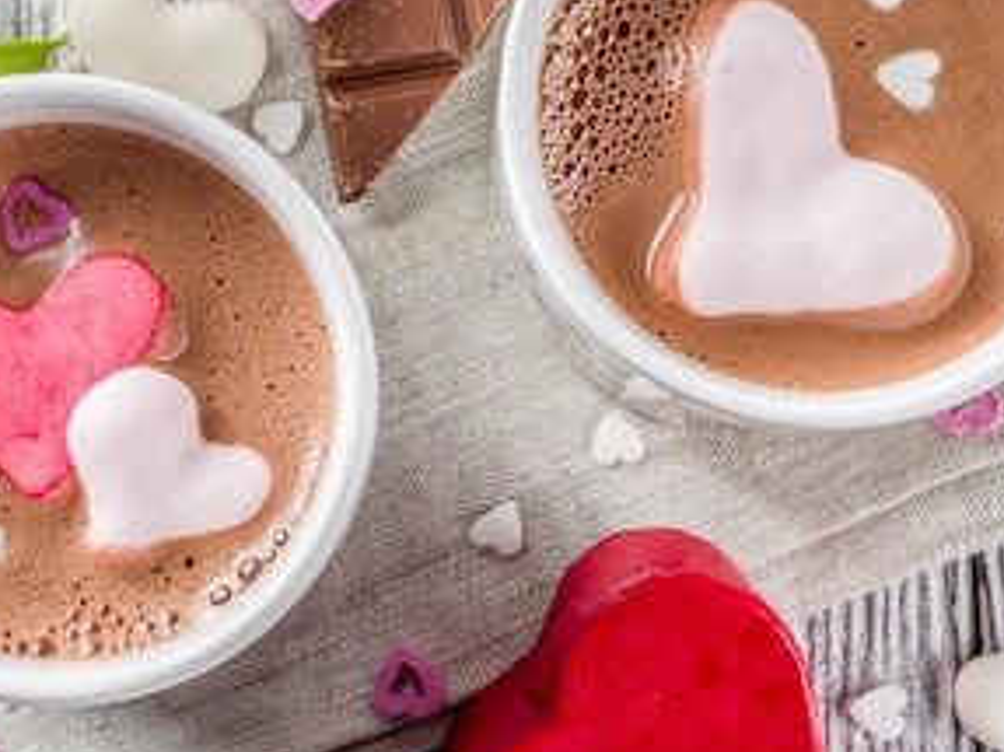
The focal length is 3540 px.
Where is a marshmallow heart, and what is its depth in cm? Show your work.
Position in the image: (792, 194)
Edge pixels: (690, 50), (886, 323)
Apparent size = sqrt((886 - 690)**2 + (323 - 50)**2) = 336 px
Physical size ~ 4.4 cm
Distance = focal length * physical size / apparent size = 3540 * 4.4 / 336 = 46.4 cm
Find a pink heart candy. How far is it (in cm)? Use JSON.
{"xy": [22, 365], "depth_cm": 45.9}
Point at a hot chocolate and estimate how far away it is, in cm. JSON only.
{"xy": [813, 113], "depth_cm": 46.1}
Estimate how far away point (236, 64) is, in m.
0.50
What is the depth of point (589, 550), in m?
0.50
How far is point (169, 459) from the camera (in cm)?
46.1
